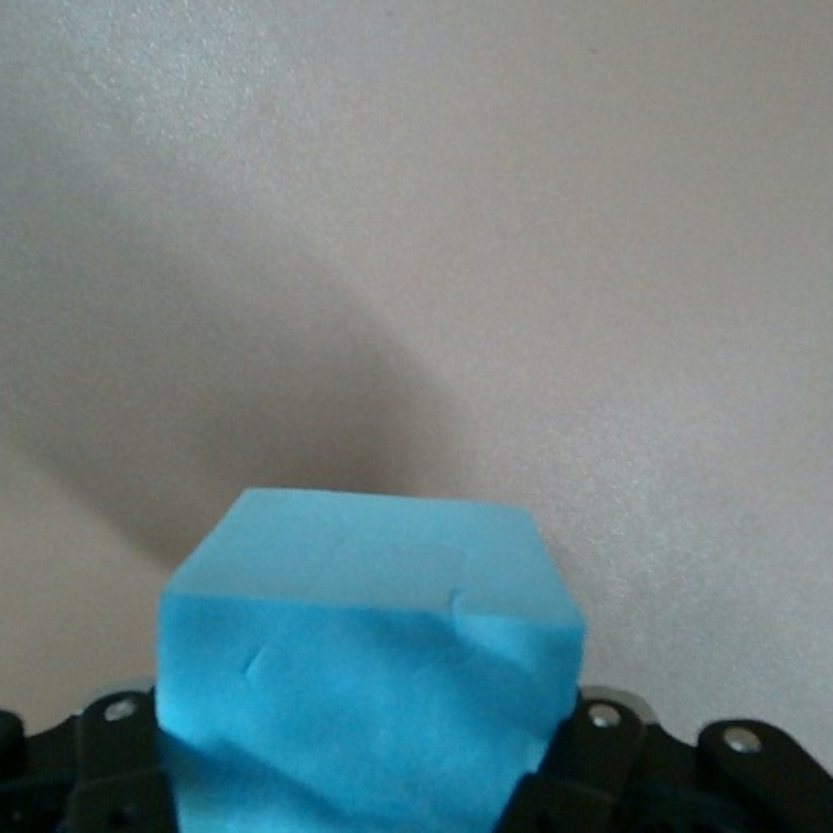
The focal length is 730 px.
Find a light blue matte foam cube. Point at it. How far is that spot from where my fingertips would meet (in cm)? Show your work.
Where the fingertips would meet: pixel (378, 665), depth ≈ 16.4 cm
Light blue matte foam cube: pixel (370, 653), depth ≈ 10.3 cm
Forward = object depth − fingertip depth = 10.3 − 16.4 = -6.1 cm
Right of the fingertips ≈ 0.3 cm
Down from the fingertips ≈ -2.5 cm
Distance = √(forward² + right² + down²) = √((-6.1)² + 0.3² + (-2.5)²) = 6.6 cm
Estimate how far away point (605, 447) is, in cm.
21.0
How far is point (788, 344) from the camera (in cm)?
20.9
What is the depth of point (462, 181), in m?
0.196
